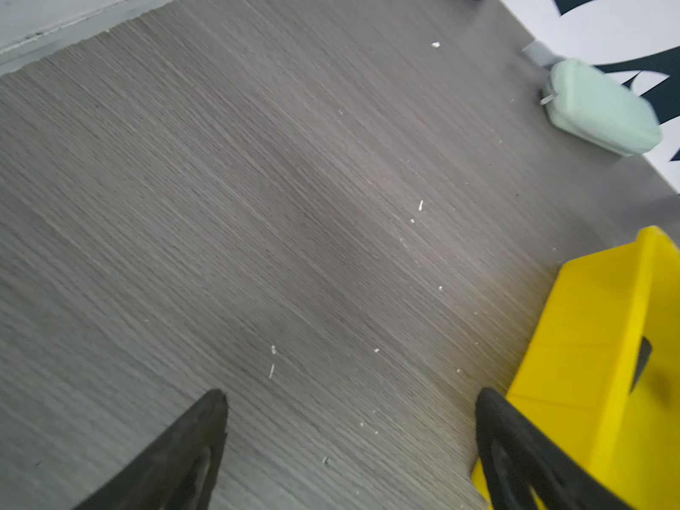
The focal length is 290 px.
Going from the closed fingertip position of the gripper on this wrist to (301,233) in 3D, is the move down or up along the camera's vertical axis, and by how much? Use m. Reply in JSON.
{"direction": "up", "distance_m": 0.063}

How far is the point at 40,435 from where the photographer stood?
0.420ft

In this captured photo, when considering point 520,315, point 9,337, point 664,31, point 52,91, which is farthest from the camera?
point 664,31

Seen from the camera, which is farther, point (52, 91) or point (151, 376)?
point (52, 91)

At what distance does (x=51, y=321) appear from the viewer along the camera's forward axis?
0.457 ft

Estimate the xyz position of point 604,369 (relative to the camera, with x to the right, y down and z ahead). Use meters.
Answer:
(0.162, 0.065, 0.175)

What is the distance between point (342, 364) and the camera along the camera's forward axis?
18.3 cm

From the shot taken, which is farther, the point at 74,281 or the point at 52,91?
the point at 52,91

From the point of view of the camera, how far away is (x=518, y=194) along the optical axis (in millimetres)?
293

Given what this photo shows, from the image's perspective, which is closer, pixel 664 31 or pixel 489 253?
pixel 489 253

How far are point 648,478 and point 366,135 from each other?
363 millimetres

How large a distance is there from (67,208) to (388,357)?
205 millimetres

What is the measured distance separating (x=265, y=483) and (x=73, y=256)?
14.9 cm

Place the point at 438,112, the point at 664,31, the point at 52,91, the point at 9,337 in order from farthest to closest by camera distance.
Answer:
the point at 664,31 > the point at 438,112 > the point at 52,91 > the point at 9,337

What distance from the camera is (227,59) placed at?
0.215 metres

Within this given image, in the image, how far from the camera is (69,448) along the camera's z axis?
13.0 centimetres

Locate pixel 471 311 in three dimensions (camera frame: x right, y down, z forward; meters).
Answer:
(0.106, 0.042, 0.230)

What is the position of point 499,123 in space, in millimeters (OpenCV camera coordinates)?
(179, -138, 317)

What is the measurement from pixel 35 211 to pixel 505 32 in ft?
1.743

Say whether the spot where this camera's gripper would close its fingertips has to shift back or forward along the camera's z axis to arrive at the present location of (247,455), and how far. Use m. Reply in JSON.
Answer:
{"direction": "forward", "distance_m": 0.057}

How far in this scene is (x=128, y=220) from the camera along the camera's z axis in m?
0.163

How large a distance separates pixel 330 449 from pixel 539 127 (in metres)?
0.400

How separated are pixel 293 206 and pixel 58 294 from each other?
0.433ft

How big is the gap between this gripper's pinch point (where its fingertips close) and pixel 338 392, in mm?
88

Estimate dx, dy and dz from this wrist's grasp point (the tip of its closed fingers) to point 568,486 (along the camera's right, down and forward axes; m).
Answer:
(0.047, -0.004, -0.036)

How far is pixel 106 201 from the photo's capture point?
0.529 feet

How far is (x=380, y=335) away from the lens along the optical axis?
0.197 meters
